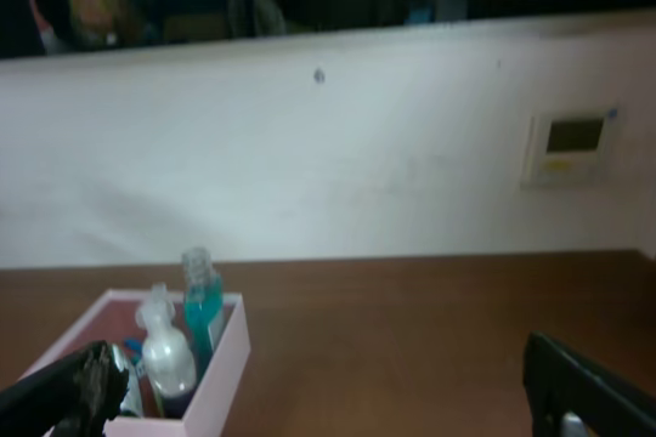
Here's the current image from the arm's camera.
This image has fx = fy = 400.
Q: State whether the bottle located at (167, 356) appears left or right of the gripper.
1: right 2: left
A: 2
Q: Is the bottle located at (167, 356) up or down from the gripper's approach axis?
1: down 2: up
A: 1
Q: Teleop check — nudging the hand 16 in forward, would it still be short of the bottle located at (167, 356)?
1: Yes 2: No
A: 2
